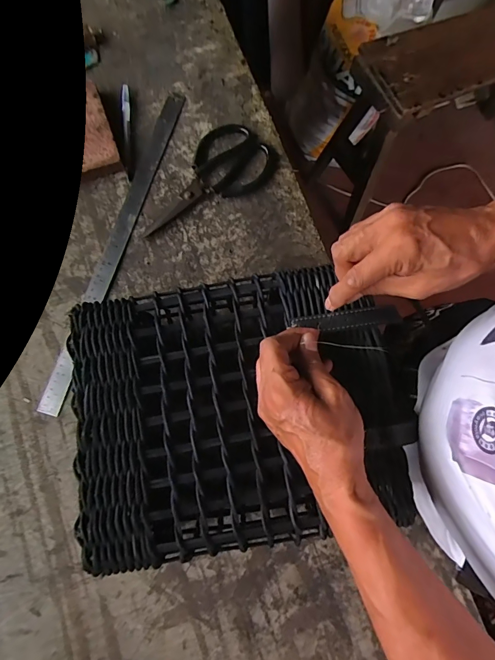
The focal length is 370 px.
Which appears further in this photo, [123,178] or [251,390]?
[123,178]

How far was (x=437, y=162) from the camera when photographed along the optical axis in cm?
164.3

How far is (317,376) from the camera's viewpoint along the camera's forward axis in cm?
29.1

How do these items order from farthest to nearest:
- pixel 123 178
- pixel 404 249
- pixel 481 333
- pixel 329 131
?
1. pixel 329 131
2. pixel 123 178
3. pixel 481 333
4. pixel 404 249

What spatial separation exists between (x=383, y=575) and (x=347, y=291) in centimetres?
19.7

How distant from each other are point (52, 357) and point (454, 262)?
17.62 inches

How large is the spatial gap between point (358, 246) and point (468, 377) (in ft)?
0.420

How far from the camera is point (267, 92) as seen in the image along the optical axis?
1494mm

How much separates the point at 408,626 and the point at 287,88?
5.692 feet

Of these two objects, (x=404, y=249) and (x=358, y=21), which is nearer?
(x=404, y=249)

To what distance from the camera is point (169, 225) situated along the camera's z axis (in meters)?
0.508

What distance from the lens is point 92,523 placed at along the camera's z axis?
30.7 cm

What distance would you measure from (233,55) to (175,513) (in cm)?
63.2

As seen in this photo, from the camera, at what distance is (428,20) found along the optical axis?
0.920 meters

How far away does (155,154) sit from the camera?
0.534m

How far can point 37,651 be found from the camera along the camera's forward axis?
399 millimetres

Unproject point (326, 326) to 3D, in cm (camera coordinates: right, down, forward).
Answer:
(7.3, -0.3, 34.1)

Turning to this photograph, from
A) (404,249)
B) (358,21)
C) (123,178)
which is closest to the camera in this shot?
(404,249)

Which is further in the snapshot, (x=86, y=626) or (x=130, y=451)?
(x=86, y=626)

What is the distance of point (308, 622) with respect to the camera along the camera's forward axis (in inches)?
16.01

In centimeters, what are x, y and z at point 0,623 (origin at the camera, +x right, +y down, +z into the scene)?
(-26.9, 31.9, 40.2)

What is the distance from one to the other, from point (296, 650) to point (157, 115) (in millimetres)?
705

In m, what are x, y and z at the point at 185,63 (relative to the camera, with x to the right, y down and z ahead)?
(-0.095, -0.408, 0.565)
